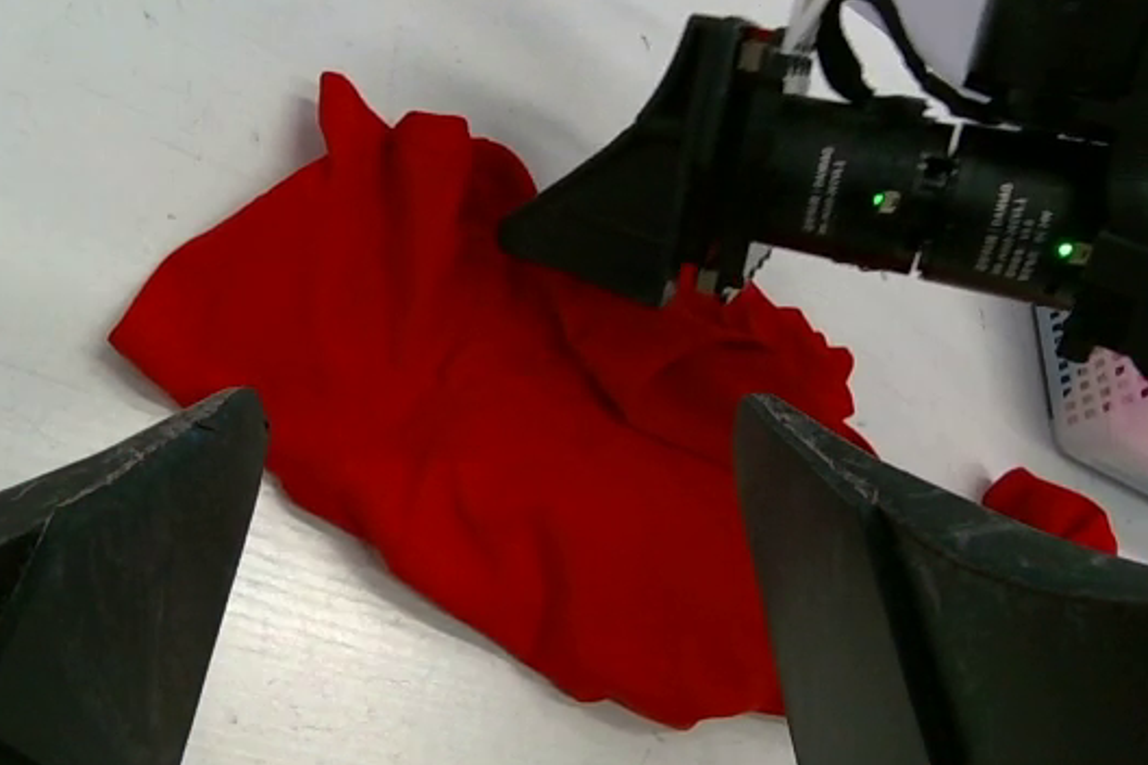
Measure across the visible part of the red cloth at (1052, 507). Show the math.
Physical size ≈ 7.1 cm
Edge pixels: (994, 483), (1112, 533)
Apparent size = sqrt((1112 - 994)^2 + (533 - 483)^2) = 128 px
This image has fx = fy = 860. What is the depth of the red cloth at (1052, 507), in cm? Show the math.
Distance = focal length * physical size / apparent size = 860 * 7.1 / 128 = 47.7 cm
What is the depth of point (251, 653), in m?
0.282
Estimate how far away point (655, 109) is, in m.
0.298
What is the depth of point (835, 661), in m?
0.100
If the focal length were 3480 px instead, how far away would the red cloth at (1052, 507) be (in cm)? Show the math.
Distance = focal length * physical size / apparent size = 3480 * 7.1 / 128 = 193.0 cm
